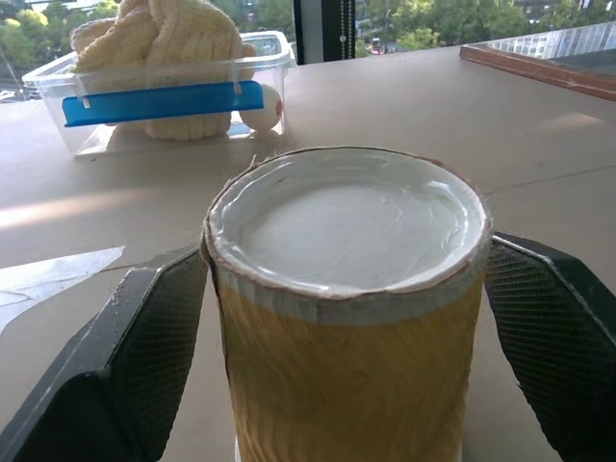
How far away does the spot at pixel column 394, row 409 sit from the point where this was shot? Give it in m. ~0.068 meters
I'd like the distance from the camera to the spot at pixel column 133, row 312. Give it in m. ~0.064 meters
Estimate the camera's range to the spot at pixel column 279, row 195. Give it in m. ~0.089 meters
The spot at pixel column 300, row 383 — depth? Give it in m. ~0.066 meters
